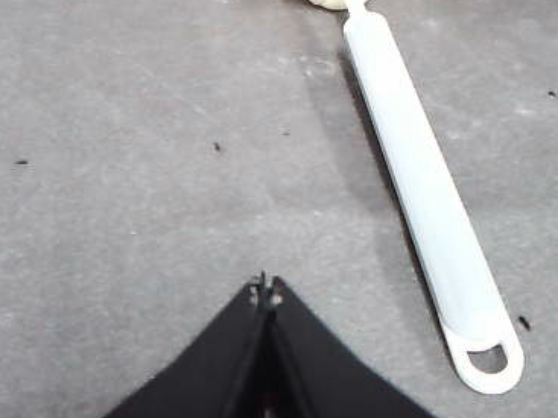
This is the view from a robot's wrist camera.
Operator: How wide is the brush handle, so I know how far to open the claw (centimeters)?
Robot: 1.8 centimetres
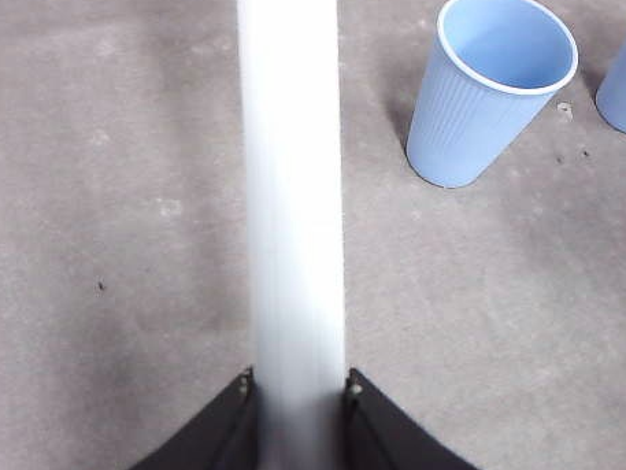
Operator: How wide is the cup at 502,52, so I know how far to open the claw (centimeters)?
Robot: 7.2 centimetres
